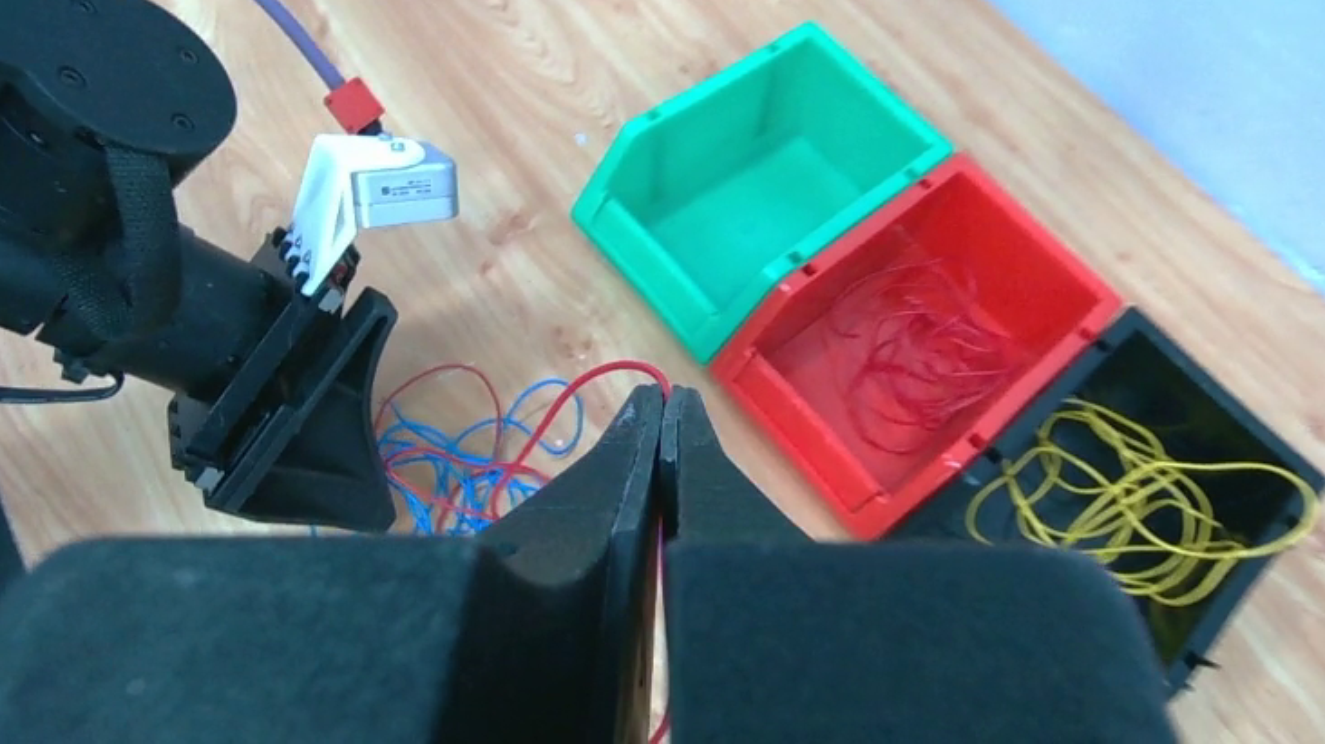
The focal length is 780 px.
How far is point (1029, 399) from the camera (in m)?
0.369
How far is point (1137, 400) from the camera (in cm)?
41.8
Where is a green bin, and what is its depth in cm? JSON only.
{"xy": [741, 174], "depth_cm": 50.5}
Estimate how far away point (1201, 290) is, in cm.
50.5
